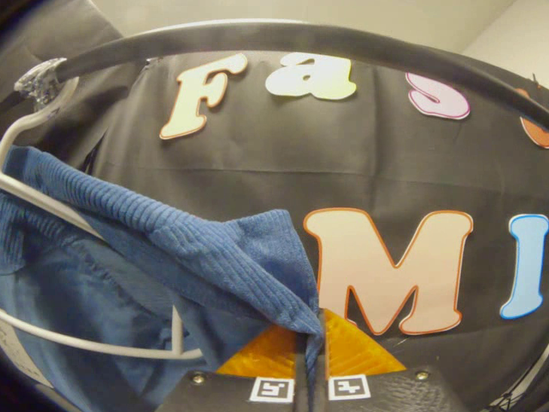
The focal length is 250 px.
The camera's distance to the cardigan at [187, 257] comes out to 4.0 in.
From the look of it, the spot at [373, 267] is 15.9 in from the camera.
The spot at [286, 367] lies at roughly 3.0 in from the camera.
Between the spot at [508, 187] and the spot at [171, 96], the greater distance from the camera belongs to the spot at [171, 96].
